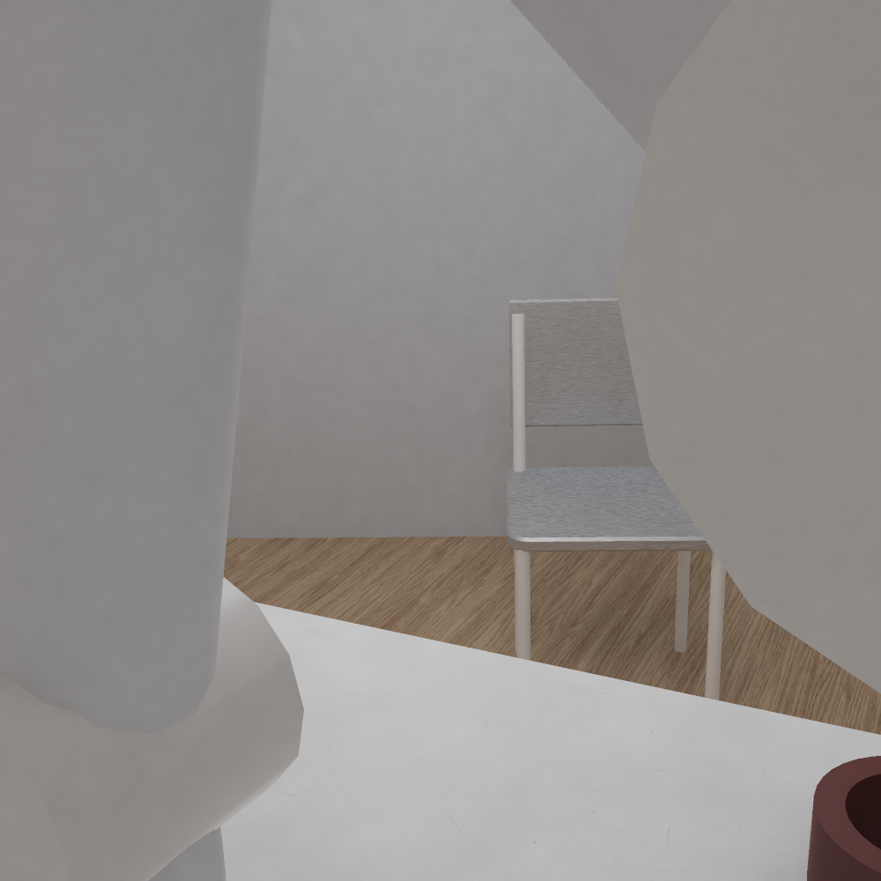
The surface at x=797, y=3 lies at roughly twelve centimetres from the camera.
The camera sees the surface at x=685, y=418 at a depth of fourteen centimetres.
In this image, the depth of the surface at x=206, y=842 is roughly forty-two centimetres.
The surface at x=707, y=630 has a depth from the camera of two hundred sixty-seven centimetres.
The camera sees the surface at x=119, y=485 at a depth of thirty-three centimetres.
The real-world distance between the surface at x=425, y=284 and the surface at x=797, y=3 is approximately two hundred ninety-five centimetres.
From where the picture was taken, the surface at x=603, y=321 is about two hundred thirty-five centimetres away.
